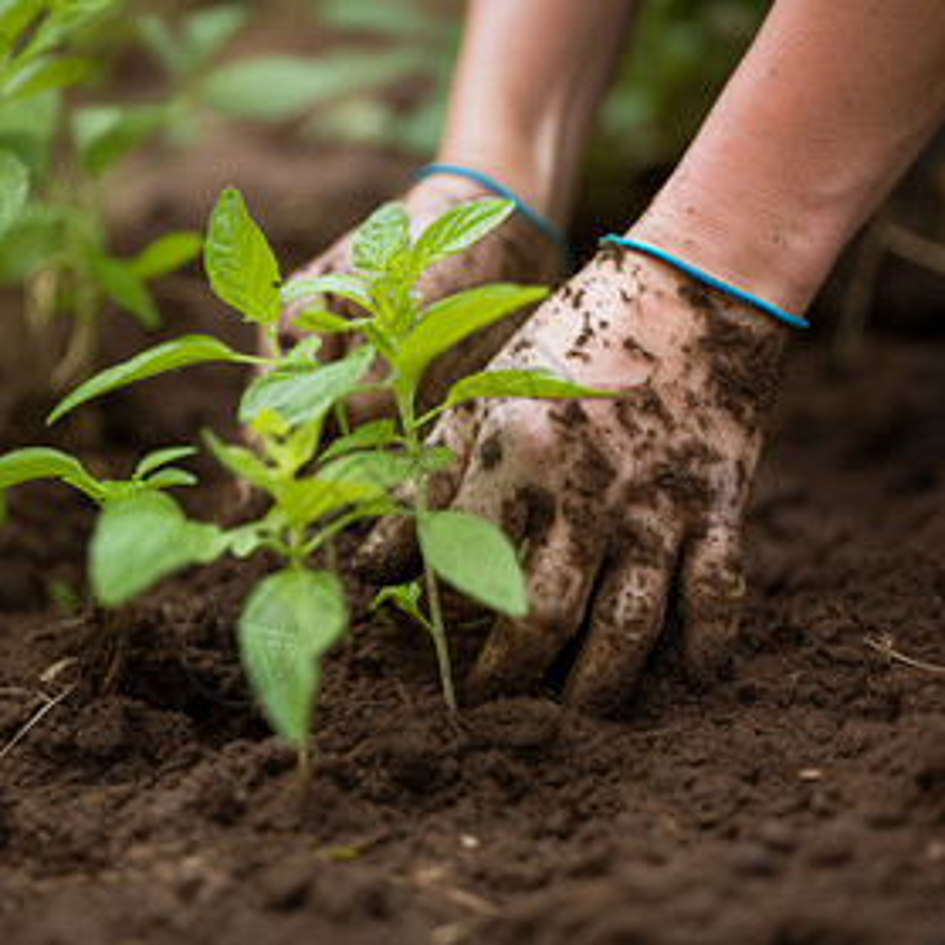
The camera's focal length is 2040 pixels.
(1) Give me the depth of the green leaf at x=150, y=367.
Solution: Roughly 55.7 centimeters.
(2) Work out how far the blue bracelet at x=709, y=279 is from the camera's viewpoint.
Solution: Roughly 60.1 centimeters.
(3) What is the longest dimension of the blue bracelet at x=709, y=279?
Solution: Roughly 6.5 centimeters.
